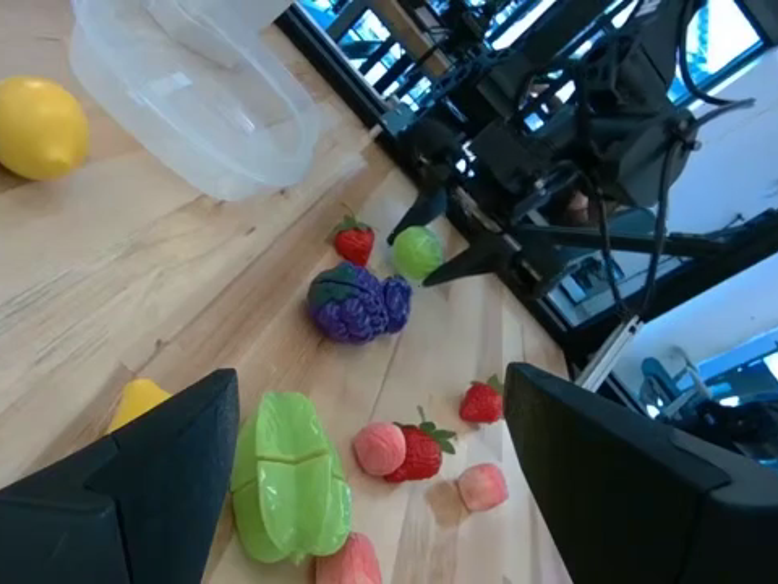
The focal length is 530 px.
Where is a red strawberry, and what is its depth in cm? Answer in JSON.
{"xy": [430, 438], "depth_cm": 31.4}
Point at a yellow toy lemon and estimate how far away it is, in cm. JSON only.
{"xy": [33, 115], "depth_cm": 22.2}
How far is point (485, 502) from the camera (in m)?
0.346
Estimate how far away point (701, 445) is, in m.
0.069
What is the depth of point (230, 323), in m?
0.291
